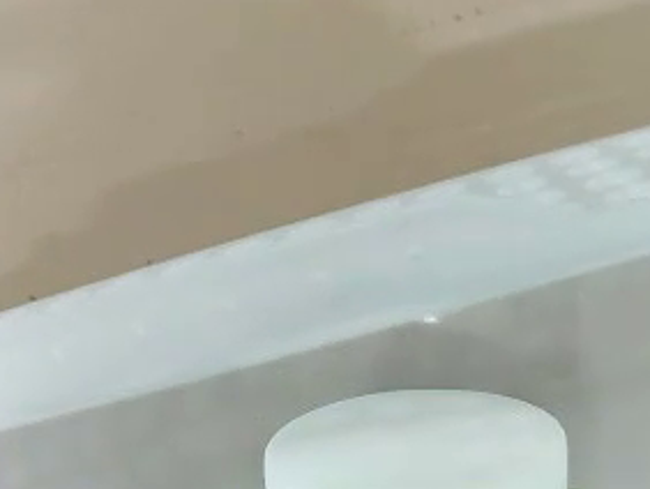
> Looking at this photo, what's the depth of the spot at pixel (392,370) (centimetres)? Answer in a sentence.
From the viewpoint of this photo, the spot at pixel (392,370) is 16.7 cm away.
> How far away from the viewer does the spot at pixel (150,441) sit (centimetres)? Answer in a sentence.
The spot at pixel (150,441) is at a depth of 17.5 cm.
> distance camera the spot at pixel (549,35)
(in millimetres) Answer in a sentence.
From where the picture was taken, the spot at pixel (549,35) is about 146 mm away.
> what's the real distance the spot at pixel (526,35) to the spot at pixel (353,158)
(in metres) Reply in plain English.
Straight-line distance, the spot at pixel (526,35) to the spot at pixel (353,158): 0.039 m.
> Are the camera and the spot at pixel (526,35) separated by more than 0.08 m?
yes
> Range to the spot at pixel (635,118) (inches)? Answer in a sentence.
From the viewpoint of this photo, the spot at pixel (635,118) is 5.9 in away.
